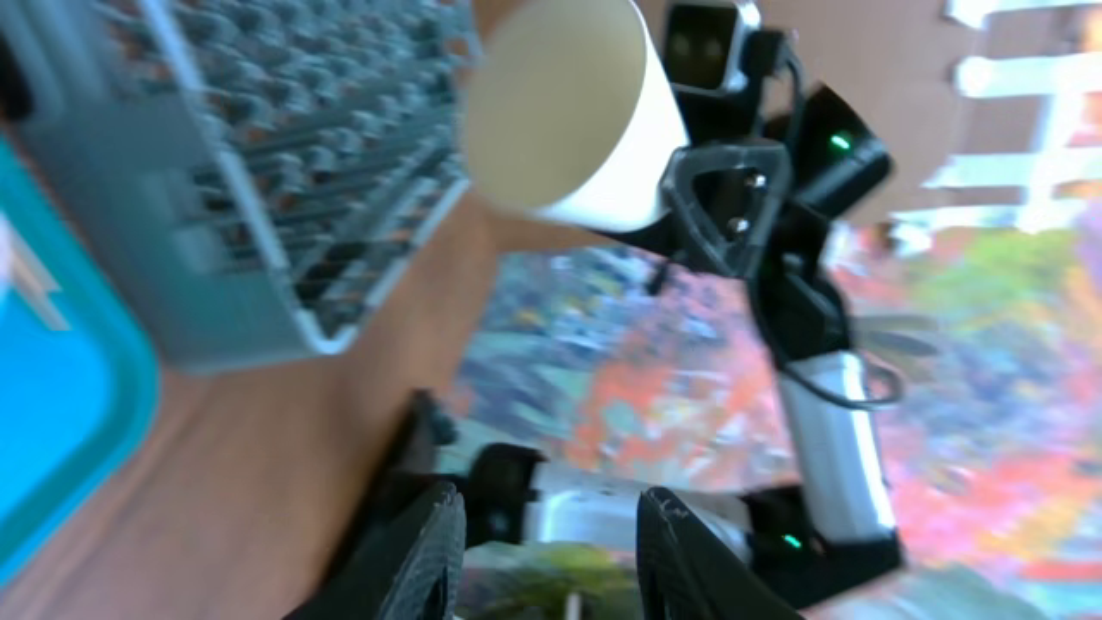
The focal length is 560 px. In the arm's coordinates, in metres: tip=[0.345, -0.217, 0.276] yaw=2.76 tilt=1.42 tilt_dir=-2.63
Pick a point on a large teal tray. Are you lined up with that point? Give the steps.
Large teal tray: pixel (78, 372)
Where the gripper would land, going straight down: left of the picture
Error right in the picture ≈ 0.114 m
Error up in the picture ≈ 0.080 m
Picture right, in the arm's axes = (cos(yaw), sin(yaw)) = (cos(2.76), sin(2.76)) = (-0.928, 0.372)
Picture up, in the arm's axes = (-sin(yaw), cos(yaw)) = (-0.372, -0.928)
Move = error right × picture right + error up × picture up = 0.114 × (-0.928, 0.372) + 0.080 × (-0.372, -0.928) = (-0.136, -0.032) m
New position = tip + move = (0.345, -0.217) + (-0.136, -0.032) = (0.209, -0.249) m
Distance to move = √((-0.136)² + (-0.032)²) = 0.140 m
Lined up (within 0.02 m)? 0.140 ≥ 0.02, so no
